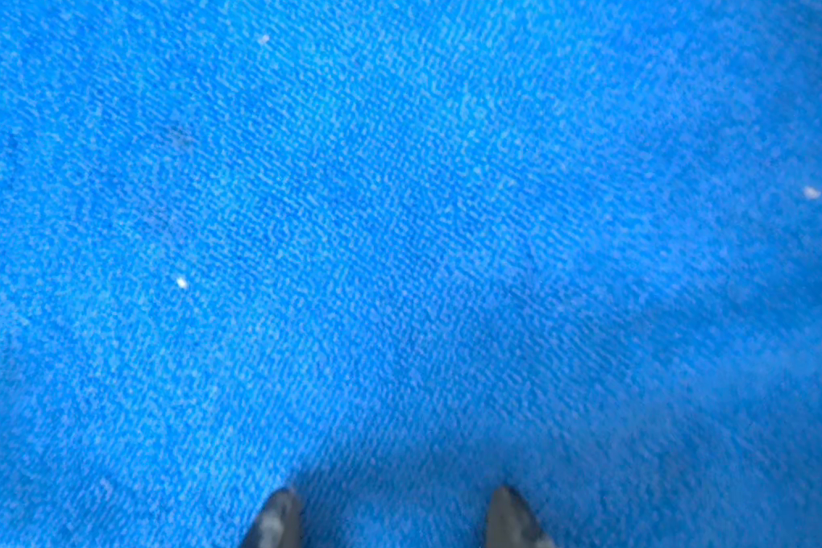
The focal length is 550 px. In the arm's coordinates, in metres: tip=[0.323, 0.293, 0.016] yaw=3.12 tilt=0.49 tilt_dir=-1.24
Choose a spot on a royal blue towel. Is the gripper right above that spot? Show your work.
Royal blue towel: at (286, 131)
Going straight down, the gripper lands at: (382, 511)
Error right in the image ≈ -0.018 m
Error up in the image ≈ 0.063 m
Image right, in the arm's axes = (cos(yaw), sin(yaw)) = (cos(3.12), sin(3.12)) = (-1.000, 0.022)
Image up, in the arm's axes = (-sin(yaw), cos(yaw)) = (-0.022, -1.000)
Move = error right * image right + error up * image up = -0.018 * (-1.000, 0.022) + 0.063 * (-0.022, -1.000) = (0.017, -0.063) m
Target = tip + move = (0.323, 0.293) + (0.017, -0.063) = (0.340, 0.230) m
Length of the move = sqrt(0.017^2 + (-0.063)^2) = 0.065 m
Lined up (within 0.02 m)? 0.065 >= 0.02, so no
